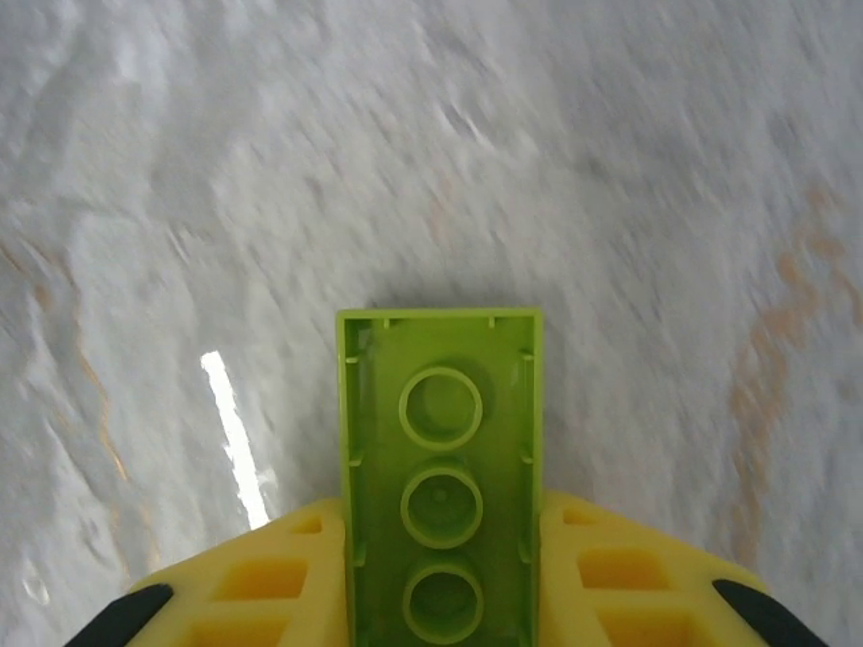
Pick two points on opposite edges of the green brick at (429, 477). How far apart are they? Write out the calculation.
True size ~ 3.0 cm
Edges: (343, 477), (541, 477)
Size in the image = 541 - 343 = 198 px
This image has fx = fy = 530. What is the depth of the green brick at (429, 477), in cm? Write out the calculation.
Distance from the camera = focal length * true size / size in the image = 530 * 3.0 / 198 = 8.0 cm
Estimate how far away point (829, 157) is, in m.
0.09
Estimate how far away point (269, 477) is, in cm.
9.6
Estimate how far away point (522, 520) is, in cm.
8.5
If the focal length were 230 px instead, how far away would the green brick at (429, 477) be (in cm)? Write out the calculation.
Distance from the camera = focal length * true size / size in the image = 230 * 3.0 / 198 = 3.5 cm
